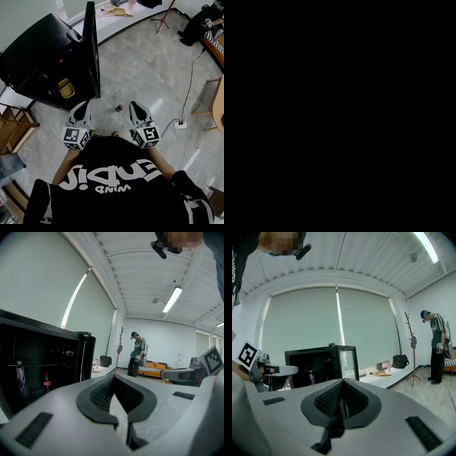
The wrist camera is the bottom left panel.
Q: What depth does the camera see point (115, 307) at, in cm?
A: The camera is 249.1 cm from point (115, 307).
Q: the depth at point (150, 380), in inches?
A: 83.5 in or so.
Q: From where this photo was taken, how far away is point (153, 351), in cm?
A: Around 285.9 cm.
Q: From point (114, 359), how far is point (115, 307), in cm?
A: Estimated: 211.9 cm.
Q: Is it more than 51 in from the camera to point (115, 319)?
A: Yes.
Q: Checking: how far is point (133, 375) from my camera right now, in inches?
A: Roughly 79.0 in.
